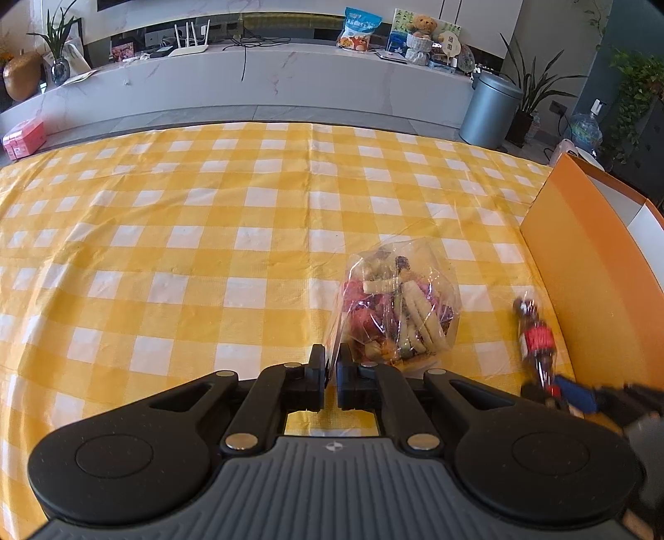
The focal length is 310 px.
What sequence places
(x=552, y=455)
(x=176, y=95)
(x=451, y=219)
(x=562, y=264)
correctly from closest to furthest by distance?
1. (x=552, y=455)
2. (x=562, y=264)
3. (x=451, y=219)
4. (x=176, y=95)

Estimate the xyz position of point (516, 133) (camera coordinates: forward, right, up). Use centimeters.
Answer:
(152.9, 112.8, 88.7)

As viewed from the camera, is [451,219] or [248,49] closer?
[451,219]

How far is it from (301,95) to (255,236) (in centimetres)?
138.5

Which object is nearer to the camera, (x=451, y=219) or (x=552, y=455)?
(x=552, y=455)

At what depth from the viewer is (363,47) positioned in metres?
1.283

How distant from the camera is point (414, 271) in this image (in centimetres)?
18.2

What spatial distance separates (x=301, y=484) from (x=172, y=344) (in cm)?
17.6

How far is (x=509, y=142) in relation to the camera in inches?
61.49

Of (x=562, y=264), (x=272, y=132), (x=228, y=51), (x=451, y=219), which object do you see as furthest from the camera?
(x=228, y=51)

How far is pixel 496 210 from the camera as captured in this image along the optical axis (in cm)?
33.8

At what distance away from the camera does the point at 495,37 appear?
1229 mm

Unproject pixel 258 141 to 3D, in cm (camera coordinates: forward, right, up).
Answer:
(36.2, -9.6, 17.2)

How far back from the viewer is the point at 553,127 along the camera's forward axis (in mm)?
1694

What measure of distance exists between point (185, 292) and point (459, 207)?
0.963 feet

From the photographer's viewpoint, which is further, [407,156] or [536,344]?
[407,156]

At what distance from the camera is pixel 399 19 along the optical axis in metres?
1.195

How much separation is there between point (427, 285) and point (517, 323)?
0.130 metres

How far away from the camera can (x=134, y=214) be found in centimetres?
26.0

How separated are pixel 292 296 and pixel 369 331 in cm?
8.6

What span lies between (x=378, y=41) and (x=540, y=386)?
178.3 centimetres

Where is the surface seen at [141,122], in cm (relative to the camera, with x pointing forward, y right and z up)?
(121.7, -97.7, 78.7)

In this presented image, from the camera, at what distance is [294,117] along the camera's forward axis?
4.283 feet
